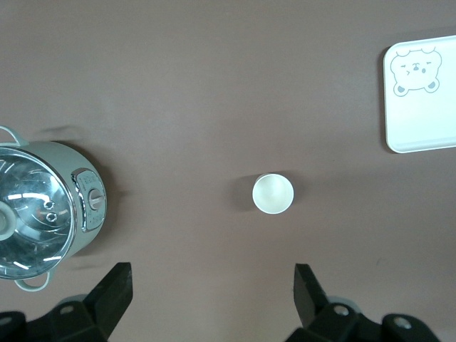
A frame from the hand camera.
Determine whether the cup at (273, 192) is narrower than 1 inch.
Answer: no
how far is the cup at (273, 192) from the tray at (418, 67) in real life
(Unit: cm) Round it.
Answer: 39 centimeters
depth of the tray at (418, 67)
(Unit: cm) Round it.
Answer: 56 centimeters
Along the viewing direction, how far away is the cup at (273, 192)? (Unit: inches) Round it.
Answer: 22 inches
